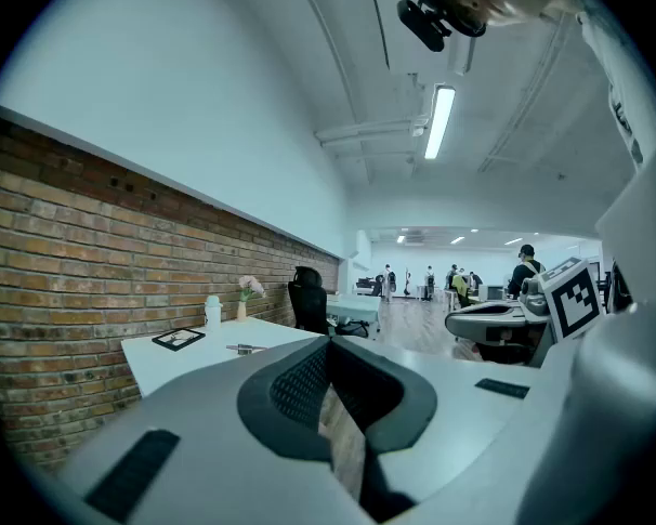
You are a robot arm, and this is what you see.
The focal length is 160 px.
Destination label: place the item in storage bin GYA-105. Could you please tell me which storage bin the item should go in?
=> The item should go in storage bin GYA-105.
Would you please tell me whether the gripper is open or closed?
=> It isn't clear from this picture whether the gripper is open or closed.
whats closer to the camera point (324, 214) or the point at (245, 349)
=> The point at (245, 349).
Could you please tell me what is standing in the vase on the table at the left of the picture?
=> It is a pale pink flower or small bunch of flowers.
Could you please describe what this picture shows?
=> A wide-angle view of a bright, open indoor workspace with a brick wall on the left, white tables, office chairs and several people in the background, with robot or gripper hardware in the foreground.
